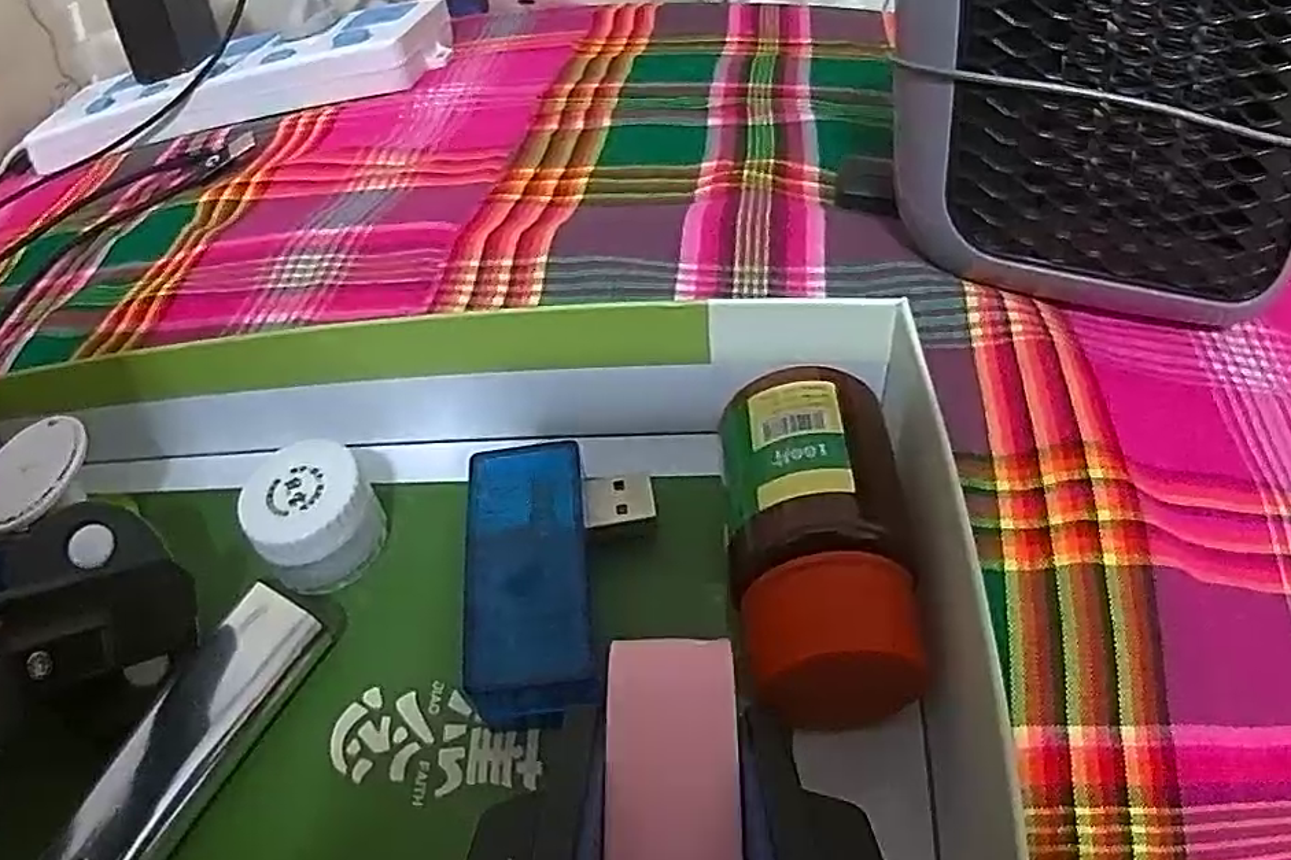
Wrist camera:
Input: Taking image rows numbered from the top, is the row of the white cap located at (313,512) minus the row of the silver bar positive or negative?
Output: Negative.
Input: If you rotated the image a full 360 degrees, which side of the grey fan heater would the red cap located at (836,642) be on, right or left?
Output: Left.
Input: If a hook dragged the silver bar horizontally until it lined up with the picture's centre, would it move left or right?
Output: Right.
Input: Counting pixel columns from the left edge, does the grey fan heater sit in a lower-numbered column than the silver bar?
Output: No.
Input: Suppose a tracker confused the two and placed the red cap located at (836,642) at the white cap located at (313,512)'s location. In the image, is its error toward the right or left?
Output: Left.
Input: Moving your eyes downward from the top of the picture, which do you hit first: the silver bar or the white cap located at (313,512)?
Output: The white cap.
